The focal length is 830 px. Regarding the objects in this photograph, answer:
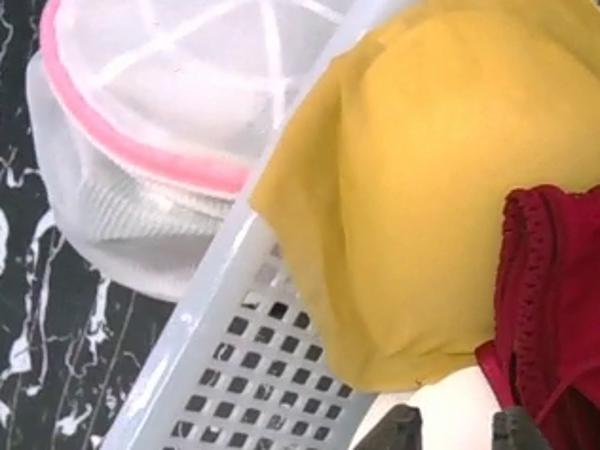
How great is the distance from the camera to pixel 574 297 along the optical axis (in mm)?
245

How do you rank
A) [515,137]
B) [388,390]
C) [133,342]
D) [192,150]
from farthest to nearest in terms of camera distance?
[133,342], [388,390], [192,150], [515,137]

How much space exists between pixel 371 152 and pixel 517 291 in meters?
0.067

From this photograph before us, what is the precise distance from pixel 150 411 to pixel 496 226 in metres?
0.132

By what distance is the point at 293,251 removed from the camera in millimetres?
280

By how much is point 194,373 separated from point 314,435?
73mm

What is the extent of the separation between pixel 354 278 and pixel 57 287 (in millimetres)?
215

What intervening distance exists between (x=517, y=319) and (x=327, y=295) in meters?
0.077

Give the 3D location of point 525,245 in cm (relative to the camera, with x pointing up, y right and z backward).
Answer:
(-0.6, 6.6, -23.8)

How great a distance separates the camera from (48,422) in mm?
443

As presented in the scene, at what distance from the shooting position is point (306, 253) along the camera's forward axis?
0.283m

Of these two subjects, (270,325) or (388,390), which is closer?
(270,325)

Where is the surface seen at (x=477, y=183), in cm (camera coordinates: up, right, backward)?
(1.4, 5.7, -26.4)

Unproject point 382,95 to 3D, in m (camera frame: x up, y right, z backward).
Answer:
(0.041, 0.027, -0.272)

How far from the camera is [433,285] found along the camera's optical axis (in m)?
0.288

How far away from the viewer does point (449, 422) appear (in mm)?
309

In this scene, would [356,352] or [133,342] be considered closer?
[356,352]

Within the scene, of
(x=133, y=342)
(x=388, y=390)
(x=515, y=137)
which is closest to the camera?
(x=515, y=137)

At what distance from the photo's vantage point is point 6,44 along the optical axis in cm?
51.9

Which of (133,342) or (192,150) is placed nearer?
(192,150)

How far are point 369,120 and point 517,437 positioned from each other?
0.563 ft

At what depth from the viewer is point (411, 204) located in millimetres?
273

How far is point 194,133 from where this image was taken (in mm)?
309
